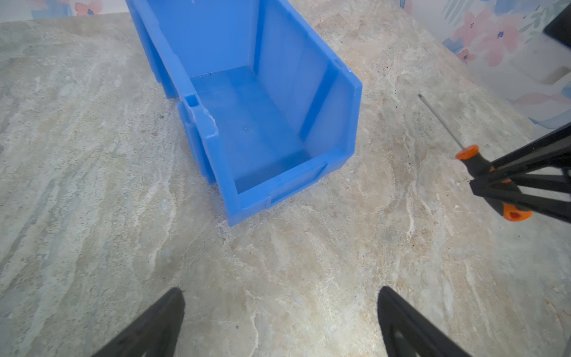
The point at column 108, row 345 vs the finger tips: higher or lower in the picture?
In the picture, the point at column 108, row 345 appears lower than the finger tips.
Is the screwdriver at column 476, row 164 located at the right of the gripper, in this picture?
yes
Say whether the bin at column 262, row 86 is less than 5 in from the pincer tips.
no
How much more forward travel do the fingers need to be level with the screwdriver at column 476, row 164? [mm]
I'd say 129 mm.
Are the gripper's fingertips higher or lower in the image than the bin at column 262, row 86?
In the image, the gripper's fingertips appear lower than the bin at column 262, row 86.
